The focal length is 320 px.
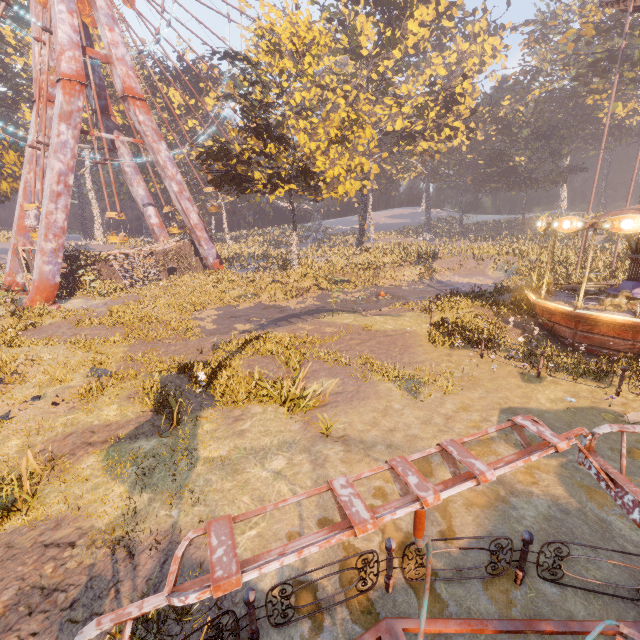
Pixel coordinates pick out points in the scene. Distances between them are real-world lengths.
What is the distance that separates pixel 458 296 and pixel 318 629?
1757cm

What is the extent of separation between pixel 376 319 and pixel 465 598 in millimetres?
13508

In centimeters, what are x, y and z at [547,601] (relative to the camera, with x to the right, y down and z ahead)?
(330, 408, 464)

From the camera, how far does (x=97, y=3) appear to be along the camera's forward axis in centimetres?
2378

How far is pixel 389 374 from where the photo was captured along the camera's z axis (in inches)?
424

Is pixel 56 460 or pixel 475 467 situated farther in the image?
pixel 56 460

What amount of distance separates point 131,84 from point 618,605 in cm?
3669

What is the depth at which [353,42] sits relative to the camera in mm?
32531

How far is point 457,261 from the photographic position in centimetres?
3388

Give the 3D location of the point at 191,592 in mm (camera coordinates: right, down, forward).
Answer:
(-401, 850, 999)

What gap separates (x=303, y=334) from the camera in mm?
15516

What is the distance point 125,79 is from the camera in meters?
25.4

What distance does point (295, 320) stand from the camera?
64.3 feet

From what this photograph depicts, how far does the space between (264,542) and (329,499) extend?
144 centimetres

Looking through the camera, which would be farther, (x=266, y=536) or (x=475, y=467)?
(x=266, y=536)

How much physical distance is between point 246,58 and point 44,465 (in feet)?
83.5

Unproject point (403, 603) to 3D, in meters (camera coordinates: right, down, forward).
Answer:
(1.21, 4.13, 4.66)

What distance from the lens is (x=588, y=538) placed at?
5.51 m

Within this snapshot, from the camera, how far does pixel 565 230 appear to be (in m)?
13.6

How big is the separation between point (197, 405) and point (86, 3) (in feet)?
112

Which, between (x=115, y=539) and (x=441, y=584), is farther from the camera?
(x=115, y=539)

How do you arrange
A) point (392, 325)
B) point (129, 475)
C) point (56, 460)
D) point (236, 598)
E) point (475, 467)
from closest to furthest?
point (475, 467)
point (236, 598)
point (129, 475)
point (56, 460)
point (392, 325)

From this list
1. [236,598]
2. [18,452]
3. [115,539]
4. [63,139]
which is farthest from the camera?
[63,139]
